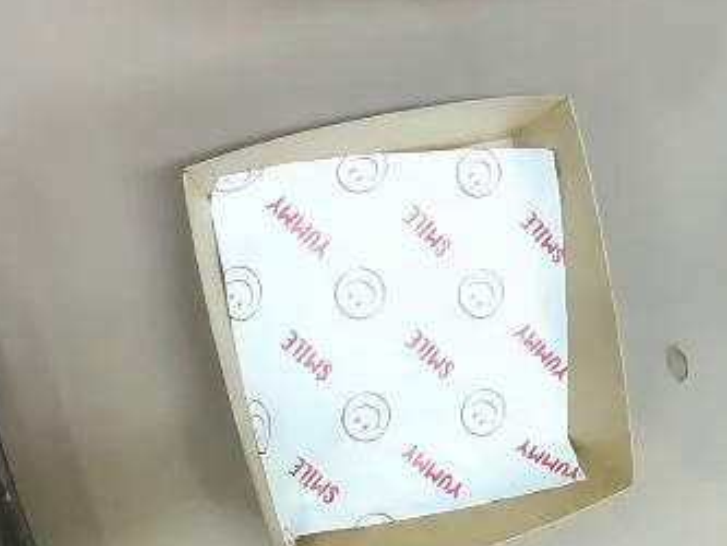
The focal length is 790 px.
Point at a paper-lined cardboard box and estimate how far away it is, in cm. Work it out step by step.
Location: (411, 374)
Edge pixels: (225, 386), (611, 289)
Apparent size = sqrt((611 - 225)^2 + (386 - 289)^2) = 398 px
Physical size ≈ 13.4 cm
Distance from the camera = focal length * physical size / apparent size = 790 * 13.4 / 398 = 26.6 cm
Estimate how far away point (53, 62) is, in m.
0.237
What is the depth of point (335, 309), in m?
0.269
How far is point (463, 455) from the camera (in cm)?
28.8
